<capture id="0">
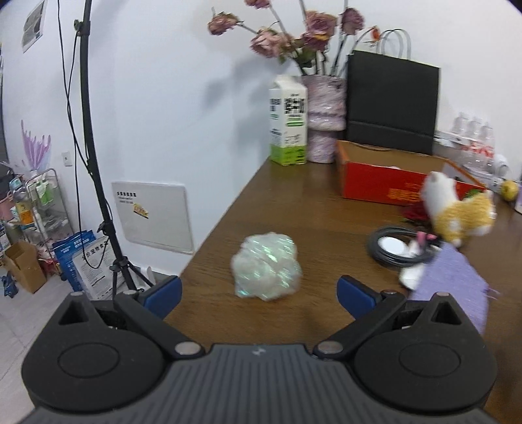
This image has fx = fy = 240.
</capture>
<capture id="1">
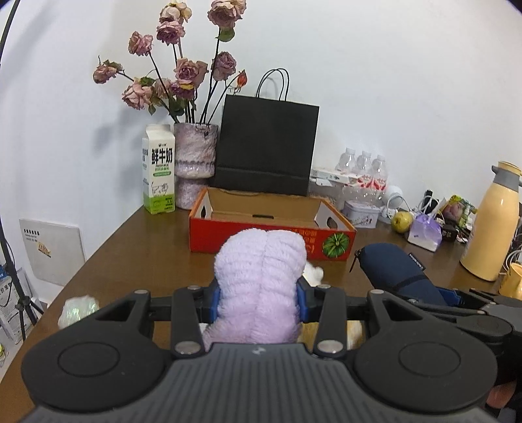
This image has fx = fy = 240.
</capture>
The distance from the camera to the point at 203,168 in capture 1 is 62.6 cm.
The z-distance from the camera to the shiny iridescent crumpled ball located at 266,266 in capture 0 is 20.5 cm.
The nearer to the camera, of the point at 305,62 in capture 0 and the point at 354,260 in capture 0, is the point at 354,260 in capture 0.
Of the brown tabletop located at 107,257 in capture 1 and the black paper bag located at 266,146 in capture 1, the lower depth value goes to the brown tabletop.
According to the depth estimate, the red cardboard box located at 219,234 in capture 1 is 43.9 cm from the camera.
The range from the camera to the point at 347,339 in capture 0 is 6.3 cm.
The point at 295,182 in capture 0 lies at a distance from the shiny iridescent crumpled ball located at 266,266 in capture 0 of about 32.9 cm.
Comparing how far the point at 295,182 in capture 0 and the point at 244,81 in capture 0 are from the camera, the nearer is the point at 295,182 in capture 0.
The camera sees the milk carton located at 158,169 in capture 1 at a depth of 57.2 cm.
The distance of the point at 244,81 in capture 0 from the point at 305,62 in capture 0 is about 23.6 cm.
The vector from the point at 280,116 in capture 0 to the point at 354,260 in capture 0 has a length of 41.1 cm.
